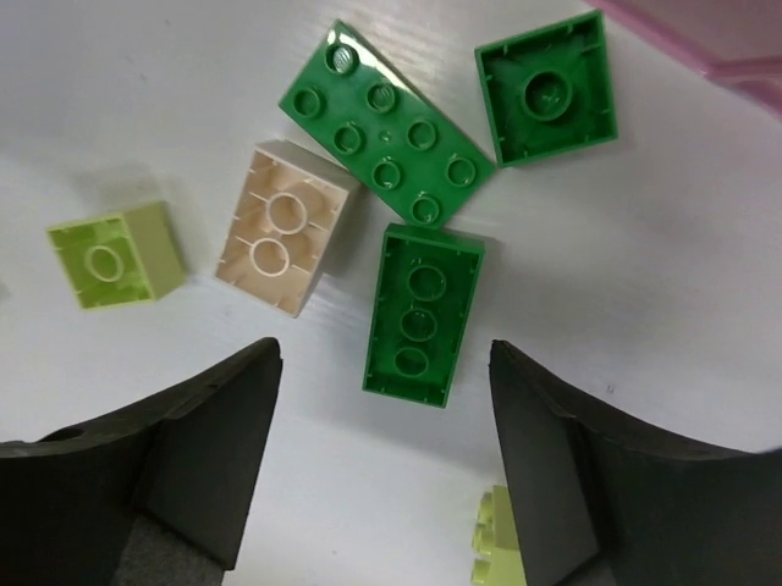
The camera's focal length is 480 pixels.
Suppose a detector swapped the horizontal pixel positions of the yellow-green lego @ 117,256 and the curved green lego @ 348,98, with x growing rightward. Would the x-value it gives the curved green lego @ 348,98 be too small or too large?
too small
If I put my fingers on the right side of the curved green lego @ 348,98, from the camera's view, are they between the curved green lego @ 348,98 and the yellow-green lego @ 117,256?
no
If this photo were turned upside down, which would then appear lower in it: the curved green lego @ 348,98 or the yellow-green lego @ 117,256?
the curved green lego
